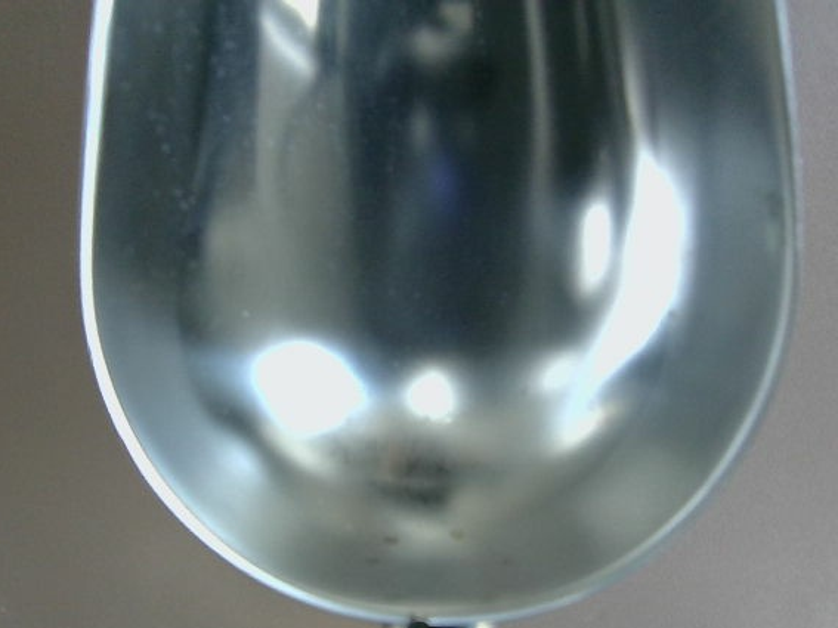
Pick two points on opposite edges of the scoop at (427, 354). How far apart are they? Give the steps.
Actual span ≈ 12.0 cm
Edges: (92, 354), (779, 354)
Span in the image = 779 - 92 = 687 px
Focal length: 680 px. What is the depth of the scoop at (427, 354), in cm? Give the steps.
Distance from the camera = focal length · actual span / span in the image = 680 · 12.0 / 687 = 11.9 cm
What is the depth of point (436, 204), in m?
0.12
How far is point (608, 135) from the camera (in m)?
0.12
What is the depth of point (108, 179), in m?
0.10
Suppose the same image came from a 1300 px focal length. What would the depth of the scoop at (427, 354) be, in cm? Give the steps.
Distance from the camera = focal length · actual span / span in the image = 1300 · 12.0 / 687 = 22.7 cm
